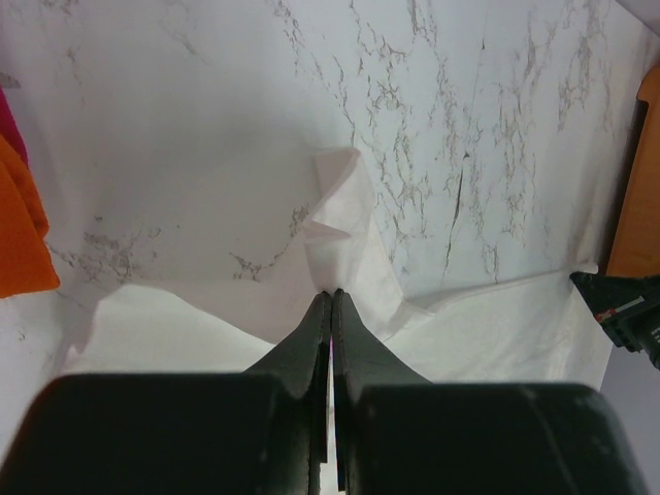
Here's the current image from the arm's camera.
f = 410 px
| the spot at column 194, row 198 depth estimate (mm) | 209 |
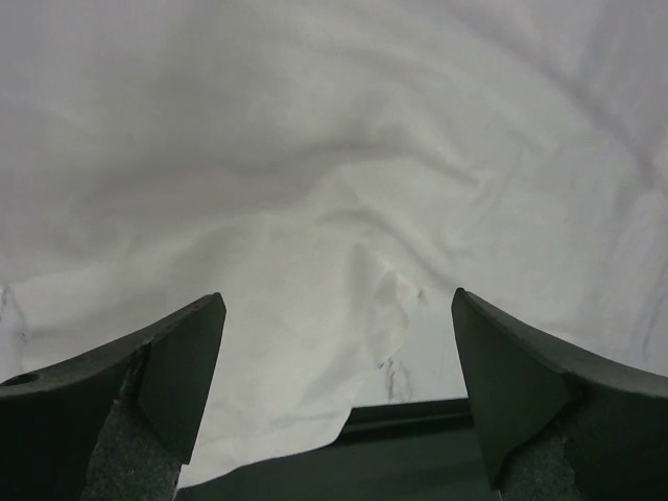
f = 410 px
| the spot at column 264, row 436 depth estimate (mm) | 271 |
